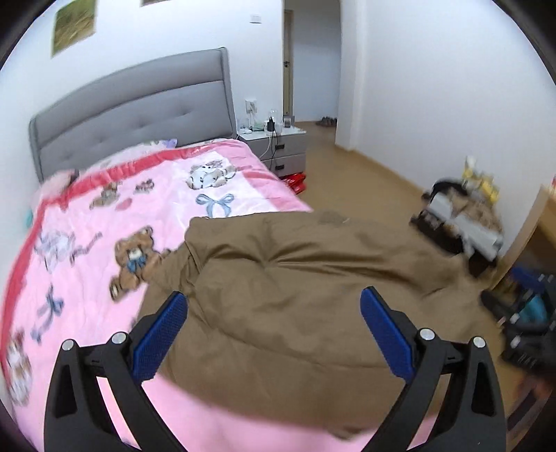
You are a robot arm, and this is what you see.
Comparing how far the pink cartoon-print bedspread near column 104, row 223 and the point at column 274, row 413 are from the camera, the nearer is the point at column 274, row 413.
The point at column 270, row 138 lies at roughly 1342mm from the camera.
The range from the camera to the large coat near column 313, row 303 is 227mm.
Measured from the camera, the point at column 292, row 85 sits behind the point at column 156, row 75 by 1815mm.
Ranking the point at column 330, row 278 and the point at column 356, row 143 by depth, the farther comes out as the point at column 356, row 143.
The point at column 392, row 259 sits 266mm from the camera.
